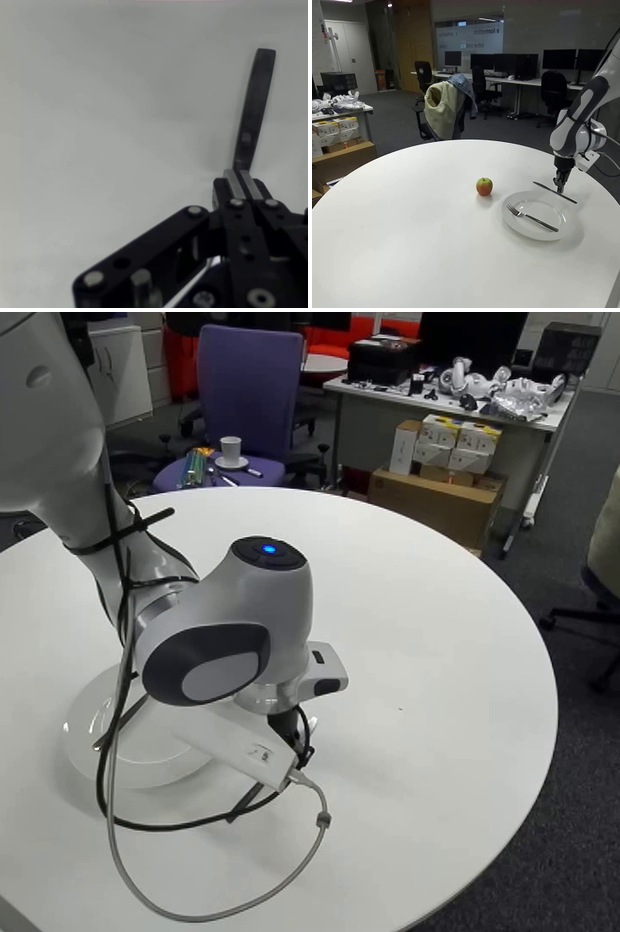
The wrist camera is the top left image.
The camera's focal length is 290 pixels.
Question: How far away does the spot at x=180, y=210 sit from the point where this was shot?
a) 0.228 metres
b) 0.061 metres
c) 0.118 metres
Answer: c)

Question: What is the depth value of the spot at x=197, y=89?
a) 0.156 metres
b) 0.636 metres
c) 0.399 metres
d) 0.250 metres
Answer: a)

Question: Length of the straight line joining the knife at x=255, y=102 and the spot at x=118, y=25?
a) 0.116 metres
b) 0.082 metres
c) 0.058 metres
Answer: b)

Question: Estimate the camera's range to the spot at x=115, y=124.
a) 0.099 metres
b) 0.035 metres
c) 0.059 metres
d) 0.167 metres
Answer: d)

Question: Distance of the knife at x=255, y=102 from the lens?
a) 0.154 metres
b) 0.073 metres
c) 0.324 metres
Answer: a)

